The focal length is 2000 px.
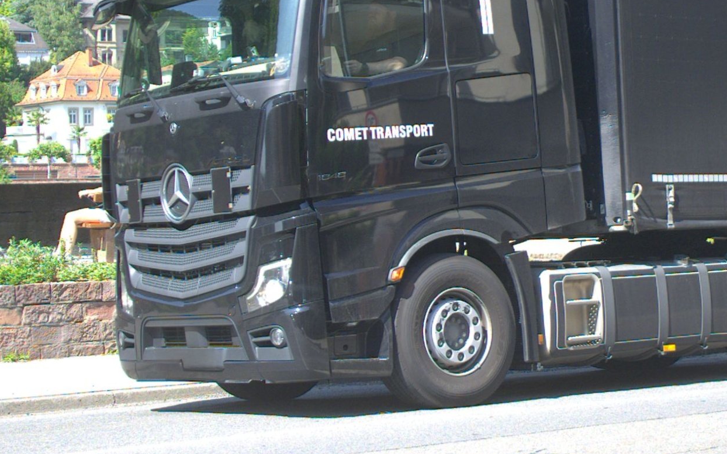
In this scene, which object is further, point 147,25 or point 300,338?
point 147,25

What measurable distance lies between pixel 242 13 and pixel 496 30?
7.35 feet

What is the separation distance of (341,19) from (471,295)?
11.2 feet

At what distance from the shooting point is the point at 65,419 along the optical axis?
561 inches

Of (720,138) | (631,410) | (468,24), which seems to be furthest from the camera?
(720,138)

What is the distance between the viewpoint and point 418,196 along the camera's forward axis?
13.2 meters

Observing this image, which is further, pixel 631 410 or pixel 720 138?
pixel 720 138

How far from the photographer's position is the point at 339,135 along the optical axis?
42.5 feet

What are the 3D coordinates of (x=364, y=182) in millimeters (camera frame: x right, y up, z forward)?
(9, 289, 13081)

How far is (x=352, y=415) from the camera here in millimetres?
13236

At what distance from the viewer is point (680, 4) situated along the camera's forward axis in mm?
14745

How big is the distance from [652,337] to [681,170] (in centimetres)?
125

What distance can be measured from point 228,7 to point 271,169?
2.09 m

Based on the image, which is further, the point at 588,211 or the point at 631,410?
the point at 588,211

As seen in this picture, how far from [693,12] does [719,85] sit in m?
0.60

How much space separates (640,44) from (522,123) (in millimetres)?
1320

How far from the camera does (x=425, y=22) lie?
1387 centimetres

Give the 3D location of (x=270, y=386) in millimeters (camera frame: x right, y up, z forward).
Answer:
(-708, -1217, 15369)

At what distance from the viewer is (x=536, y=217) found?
544 inches

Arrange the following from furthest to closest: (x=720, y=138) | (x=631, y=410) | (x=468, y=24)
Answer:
1. (x=720, y=138)
2. (x=468, y=24)
3. (x=631, y=410)

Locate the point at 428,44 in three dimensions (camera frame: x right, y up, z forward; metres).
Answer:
(0.45, 1.26, 13.92)

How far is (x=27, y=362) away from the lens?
702 inches

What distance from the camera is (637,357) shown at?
14462 millimetres
